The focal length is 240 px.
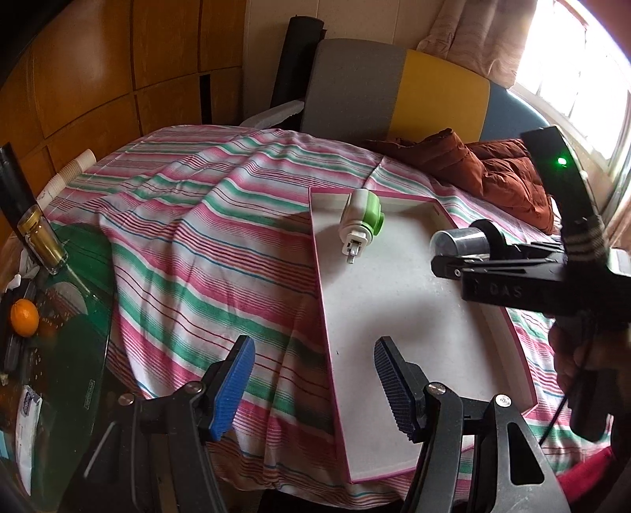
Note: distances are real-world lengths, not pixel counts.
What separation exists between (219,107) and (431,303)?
1268mm

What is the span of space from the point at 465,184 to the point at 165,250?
0.51 m

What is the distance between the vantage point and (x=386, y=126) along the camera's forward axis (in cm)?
79.8

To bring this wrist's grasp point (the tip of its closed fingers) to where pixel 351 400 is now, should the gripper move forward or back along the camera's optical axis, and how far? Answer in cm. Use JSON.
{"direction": "forward", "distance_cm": 2.6}

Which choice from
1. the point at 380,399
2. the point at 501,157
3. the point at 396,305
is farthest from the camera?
the point at 501,157

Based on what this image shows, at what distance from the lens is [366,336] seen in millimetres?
190

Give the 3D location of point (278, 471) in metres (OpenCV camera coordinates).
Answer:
(-0.024, 0.136, 0.126)

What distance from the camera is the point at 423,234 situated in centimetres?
28.5

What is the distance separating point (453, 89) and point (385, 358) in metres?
1.03

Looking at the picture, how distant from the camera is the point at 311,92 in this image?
793 mm

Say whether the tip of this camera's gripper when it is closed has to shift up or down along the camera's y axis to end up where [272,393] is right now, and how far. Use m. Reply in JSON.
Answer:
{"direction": "down", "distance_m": 0.049}

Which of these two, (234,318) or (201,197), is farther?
(201,197)

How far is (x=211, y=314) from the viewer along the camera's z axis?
193mm

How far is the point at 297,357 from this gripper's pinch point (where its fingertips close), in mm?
50

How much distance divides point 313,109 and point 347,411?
1.05 meters

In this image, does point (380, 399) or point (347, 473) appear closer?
point (347, 473)

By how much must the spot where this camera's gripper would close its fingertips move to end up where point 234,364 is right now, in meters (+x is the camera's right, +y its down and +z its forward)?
(-0.033, 0.002, -0.038)

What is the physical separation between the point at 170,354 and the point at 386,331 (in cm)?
17.8

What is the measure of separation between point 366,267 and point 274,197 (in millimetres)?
162

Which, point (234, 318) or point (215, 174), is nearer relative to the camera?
point (234, 318)

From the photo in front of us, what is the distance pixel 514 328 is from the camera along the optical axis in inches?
6.64

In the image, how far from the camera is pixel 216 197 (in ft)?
0.95

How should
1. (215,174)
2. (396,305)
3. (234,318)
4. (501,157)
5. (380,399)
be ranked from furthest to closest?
(501,157) → (215,174) → (396,305) → (234,318) → (380,399)

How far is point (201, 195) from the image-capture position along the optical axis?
1.008ft

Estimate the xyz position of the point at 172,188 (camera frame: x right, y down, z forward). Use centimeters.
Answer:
(-22.1, -13.7, 31.8)

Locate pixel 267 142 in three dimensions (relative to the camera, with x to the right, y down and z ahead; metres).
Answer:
(-0.095, -0.273, 0.436)

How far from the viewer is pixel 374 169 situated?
392 millimetres
